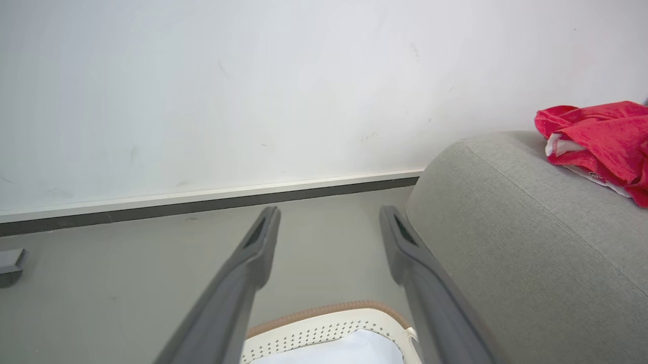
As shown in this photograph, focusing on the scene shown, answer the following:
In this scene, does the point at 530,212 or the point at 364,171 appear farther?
the point at 364,171

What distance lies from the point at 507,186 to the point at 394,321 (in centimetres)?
29.2

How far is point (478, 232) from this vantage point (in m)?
0.435

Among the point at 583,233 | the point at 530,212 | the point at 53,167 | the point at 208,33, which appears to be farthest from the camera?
the point at 53,167

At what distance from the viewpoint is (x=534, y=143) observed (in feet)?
1.514

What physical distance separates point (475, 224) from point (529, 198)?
9.4 centimetres

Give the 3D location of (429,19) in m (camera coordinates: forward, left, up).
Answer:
(0.543, -0.237, 0.392)

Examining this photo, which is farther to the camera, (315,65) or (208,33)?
(315,65)

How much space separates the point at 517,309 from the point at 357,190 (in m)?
0.538

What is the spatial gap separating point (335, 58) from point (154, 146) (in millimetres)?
447

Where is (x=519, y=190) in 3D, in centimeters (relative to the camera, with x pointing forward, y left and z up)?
(39.5, -31.8, 0.4)

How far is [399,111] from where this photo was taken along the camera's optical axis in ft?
2.245

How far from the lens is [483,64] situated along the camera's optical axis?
26.25 inches

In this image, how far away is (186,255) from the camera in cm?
58.6

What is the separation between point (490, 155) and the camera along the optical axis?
45.1 cm

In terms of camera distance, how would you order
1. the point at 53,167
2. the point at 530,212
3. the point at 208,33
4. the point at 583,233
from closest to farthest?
the point at 583,233 < the point at 530,212 < the point at 208,33 < the point at 53,167

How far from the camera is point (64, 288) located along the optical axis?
486mm

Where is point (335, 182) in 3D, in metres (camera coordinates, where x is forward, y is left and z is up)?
(0.776, -0.036, 0.032)

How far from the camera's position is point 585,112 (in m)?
0.408

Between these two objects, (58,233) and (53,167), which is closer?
(53,167)

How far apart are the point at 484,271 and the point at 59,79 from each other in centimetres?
82.4

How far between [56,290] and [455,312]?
2.442ft

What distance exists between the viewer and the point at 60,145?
0.474 m
